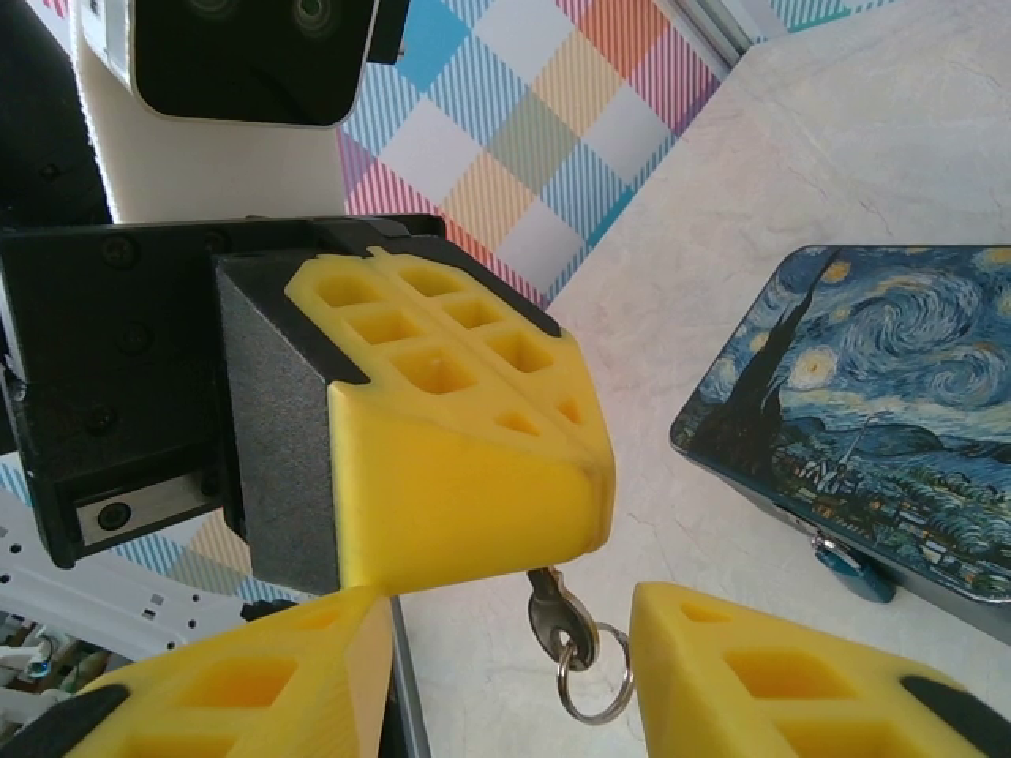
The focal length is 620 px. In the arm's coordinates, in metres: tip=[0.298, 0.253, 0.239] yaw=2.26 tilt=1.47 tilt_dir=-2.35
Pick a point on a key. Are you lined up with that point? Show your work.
Key: pixel (547, 613)
Where the gripper would land if it went straight down: (508, 615)
Gap right in the picture ≈ 0.000 m
Gap up in the picture ≈ 0.004 m
Picture right, in the arm's axes = (cos(yaw), sin(yaw)) = (cos(2.26), sin(2.26)) = (-0.636, 0.772)
Picture up, in the arm's axes = (-sin(yaw), cos(yaw)) = (-0.772, -0.636)
Move = gap right × picture right + gap up × picture up = 0.000 × (-0.636, 0.772) + 0.004 × (-0.772, -0.636) = (-0.003, -0.003) m
Target = tip + move = (0.298, 0.253) + (-0.003, -0.003) = (0.295, 0.250) m
Distance to move = √((-0.003)² + (-0.003)²) = 0.004 m
Lined up (within 0.02 m)? 0.004 < 0.02, so yes
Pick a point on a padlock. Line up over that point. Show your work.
Padlock: pixel (853, 567)
Where the gripper would land if it went straight down: (508, 615)
Gap right in the picture ≈ 0.007 m
Gap up in the picture ≈ 0.114 m
Picture right, in the arm's axes = (cos(yaw), sin(yaw)) = (cos(2.26), sin(2.26)) = (-0.636, 0.772)
Picture up, in the arm's axes = (-sin(yaw), cos(yaw)) = (-0.772, -0.636)
Move = gap right × picture right + gap up × picture up = 0.007 × (-0.636, 0.772) + 0.114 × (-0.772, -0.636) = (-0.092, -0.067) m
Target = tip + move = (0.298, 0.253) + (-0.092, -0.067) = (0.206, 0.186) m
Distance to move = √((-0.092)² + (-0.067)²) = 0.114 m
Lined up before moving (within 0.02 m)? 0.114 ≥ 0.02, so no
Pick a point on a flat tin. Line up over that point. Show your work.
Flat tin: pixel (885, 395)
Where the gripper would land if it went straight down: (508, 615)
Gap right in the picture ≈ 0.059 m
Gap up in the picture ≈ 0.138 m
Picture right, in the arm's axes = (cos(yaw), sin(yaw)) = (cos(2.26), sin(2.26)) = (-0.636, 0.772)
Picture up, in the arm's axes = (-sin(yaw), cos(yaw)) = (-0.772, -0.636)
Move = gap right × picture right + gap up × picture up = 0.059 × (-0.636, 0.772) + 0.138 × (-0.772, -0.636) = (-0.144, -0.042) m
Target = tip + move = (0.298, 0.253) + (-0.144, -0.042) = (0.154, 0.211) m
Distance to move = √((-0.144)² + (-0.042)²) = 0.150 m
Lined up before moving (within 0.02 m)? 0.150 ≥ 0.02, so no
